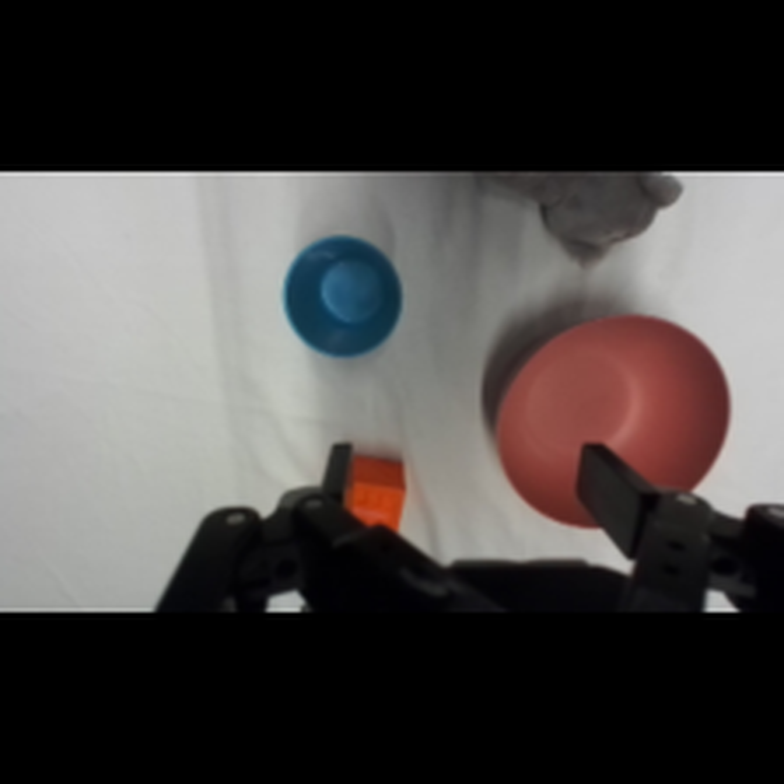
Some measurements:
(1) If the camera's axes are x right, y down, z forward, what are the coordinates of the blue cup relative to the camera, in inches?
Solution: -1.6, -3.2, 13.9
